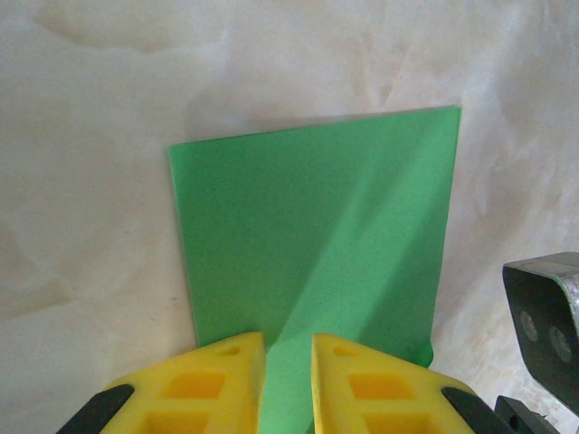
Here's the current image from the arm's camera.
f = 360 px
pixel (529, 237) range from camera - 18.7 centimeters
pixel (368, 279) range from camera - 11.3 centimeters
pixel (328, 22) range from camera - 7.9 centimeters
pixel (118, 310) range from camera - 6.9 centimeters
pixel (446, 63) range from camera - 10.7 centimeters
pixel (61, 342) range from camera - 6.5 centimeters
